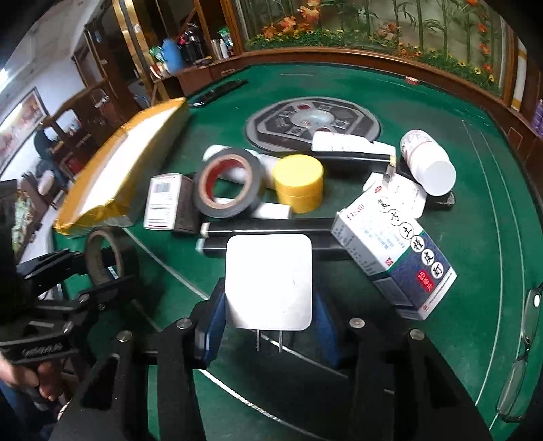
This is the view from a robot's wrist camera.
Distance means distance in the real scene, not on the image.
How distant is point (152, 156) from point (282, 327)? Answer: Approximately 10.1 inches
Can you see a white charger? Answer: Yes
